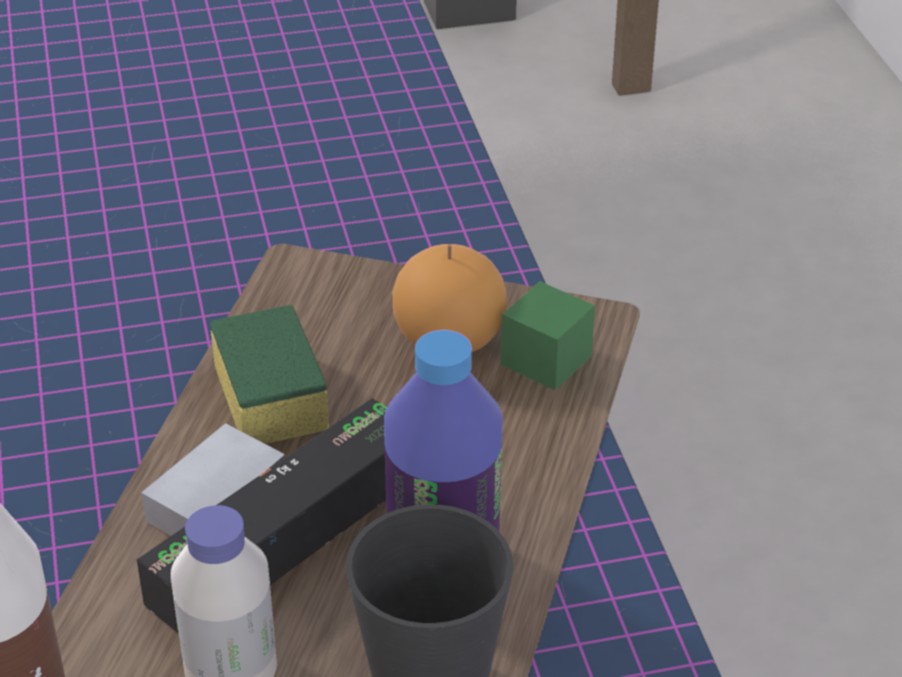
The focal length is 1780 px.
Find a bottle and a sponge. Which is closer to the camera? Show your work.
Bottle: at (223, 599), depth ≈ 92.3 cm
Sponge: at (270, 374), depth ≈ 112.2 cm
Compare the depths: 92.3 < 112.2
Closer: bottle
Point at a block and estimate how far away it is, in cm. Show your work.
Position in the image: (547, 335)
Edge pixels: (528, 377), (565, 293)
Apparent size = √((565 - 528)² + (377 - 293)²) = 92 px
Actual size ≈ 6.1 cm
Distance from the camera = focal length × actual size / apparent size = 1780 × 6.1 / 92 = 118.0 cm
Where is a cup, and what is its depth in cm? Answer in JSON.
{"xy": [429, 587], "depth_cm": 97.6}
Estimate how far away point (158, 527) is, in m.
1.07
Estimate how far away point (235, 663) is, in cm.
95.3
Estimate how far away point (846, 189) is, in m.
3.00
